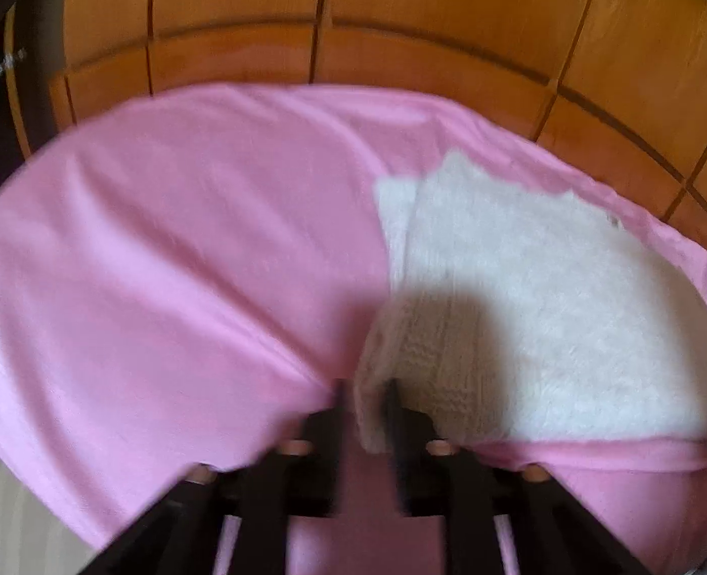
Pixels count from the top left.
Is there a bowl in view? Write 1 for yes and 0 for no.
0
At which pixel can you see a pink blanket, and how far away, in centimetres?
(161, 251), 17cm
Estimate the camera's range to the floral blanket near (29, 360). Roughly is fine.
I'd need a view that shows the floral blanket, and this one doesn't.
